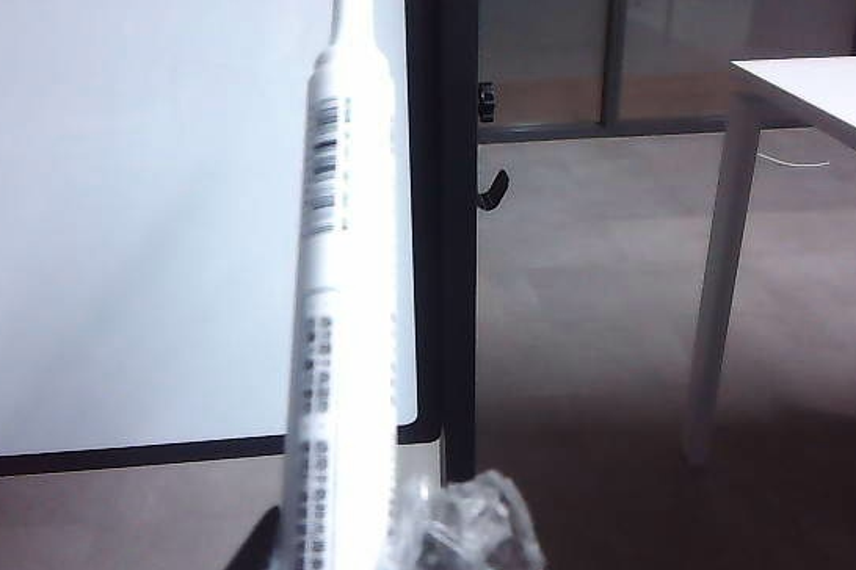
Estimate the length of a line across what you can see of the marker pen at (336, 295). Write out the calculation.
Actual size ~ 1.4 cm
Endpoints: (296, 293), (394, 299)
Size in the image = sqrt((394 - 296)**2 + (299 - 293)**2) = 98 px
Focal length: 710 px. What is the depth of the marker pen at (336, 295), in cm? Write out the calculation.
Depth = focal length * actual size / size in the image = 710 * 1.4 / 98 = 10.1 cm
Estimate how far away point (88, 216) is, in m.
0.407
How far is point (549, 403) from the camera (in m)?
1.578
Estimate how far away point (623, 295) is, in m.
1.973
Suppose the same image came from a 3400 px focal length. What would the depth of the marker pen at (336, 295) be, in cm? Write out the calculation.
Depth = focal length * actual size / size in the image = 3400 * 1.4 / 98 = 48.6 cm
